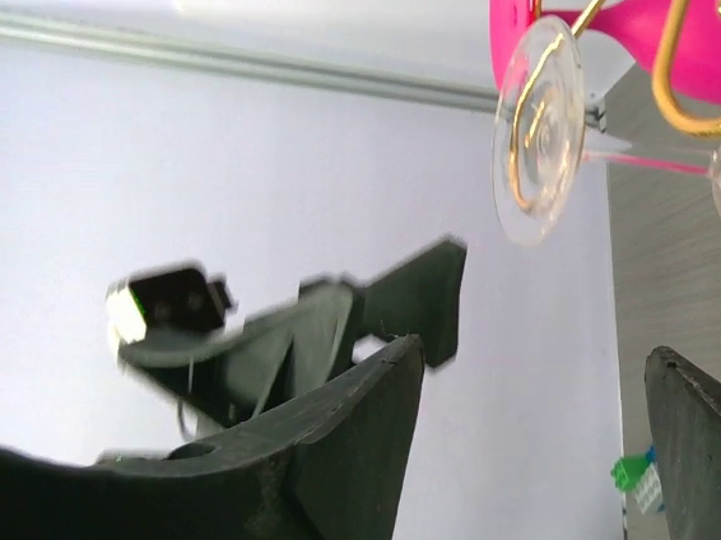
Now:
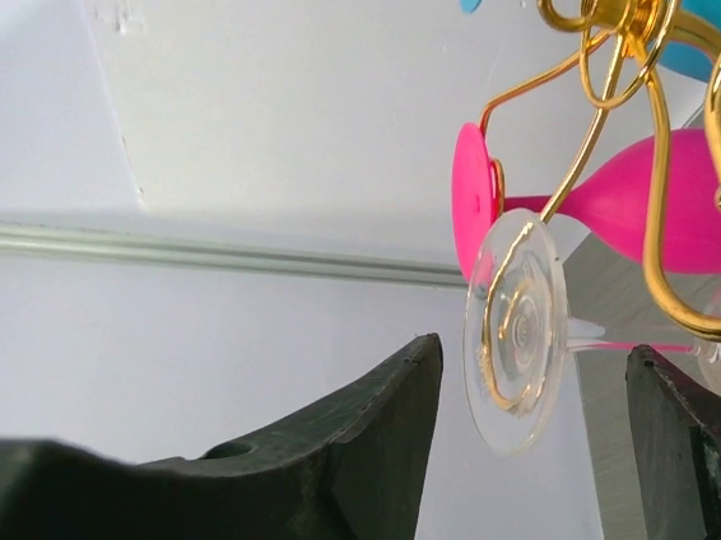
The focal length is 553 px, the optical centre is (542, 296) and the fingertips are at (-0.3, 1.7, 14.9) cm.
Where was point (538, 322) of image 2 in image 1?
[559, 131]
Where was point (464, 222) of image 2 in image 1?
[500, 34]
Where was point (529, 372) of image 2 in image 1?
[547, 175]
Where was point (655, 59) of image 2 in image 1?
out of view
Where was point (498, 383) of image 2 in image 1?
[521, 185]
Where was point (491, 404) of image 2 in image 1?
[512, 202]
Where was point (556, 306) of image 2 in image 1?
[575, 115]
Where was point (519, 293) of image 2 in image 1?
[545, 103]
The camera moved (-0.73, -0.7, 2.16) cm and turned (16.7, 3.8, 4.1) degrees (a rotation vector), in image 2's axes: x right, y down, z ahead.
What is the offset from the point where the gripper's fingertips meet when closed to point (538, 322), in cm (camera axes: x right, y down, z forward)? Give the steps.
Same point in image 1: (559, 131)
Lens distortion: small
Corrected for the turn = (559, 131) rotated by (-16.7, -3.8, -4.1) degrees = (516, 297)
Disparity in y = 297 - 322 = -25 px
Pixels from centre = 297 - 296 = 1 px
Depth = (focal length * move down - pixels from centre * move ahead) / disparity = (553 * (-0.7) - 1 * 2.16) / (-25) = (-387.1 - 2.16) / (-25) = -389.26 / (-25) = 15.6 cm
Right of the camera = (x - centre x) * depth / focal length = (538 - 542) * 15.6 / 553 = -0.1 cm
Down from the camera = (y - centre y) * depth / focal length = (322 - 296) * 15.6 / 553 = 0.7 cm
Offset = (right, down, depth) - fingertips = (-0.1, 0.7, 15.6) - (-0.3, 1.7, 14.9) = (0.2, -1.0, 0.7) cm
Would the fingertips close on that exact spot? maybe
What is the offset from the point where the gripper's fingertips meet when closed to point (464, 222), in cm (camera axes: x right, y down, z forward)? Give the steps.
Same point in image 1: (500, 34)
Lens distortion: small
Corrected for the turn = (500, 34) rotated by (-16.7, -3.8, -4.1) degrees = (456, 215)
Disparity in x = 456 - 464 = -8 px, too small to triangulate
Depth ~ 27.8 cm
Right of the camera = (x - centre x) * depth / focal length = (464 - 542) * 27.8 / 553 = -3.9 cm
Down from the camera = (y - centre y) * depth / focal length = (222 - 296) * 27.8 / 553 = -3.7 cm
Offset = (right, down, depth) - fingertips = (-3.9, -3.7, 27.8) - (-0.3, 1.7, 14.9) = (-3.6, -5.4, 12.9) cm
Would the fingertips close on that exact spot? no
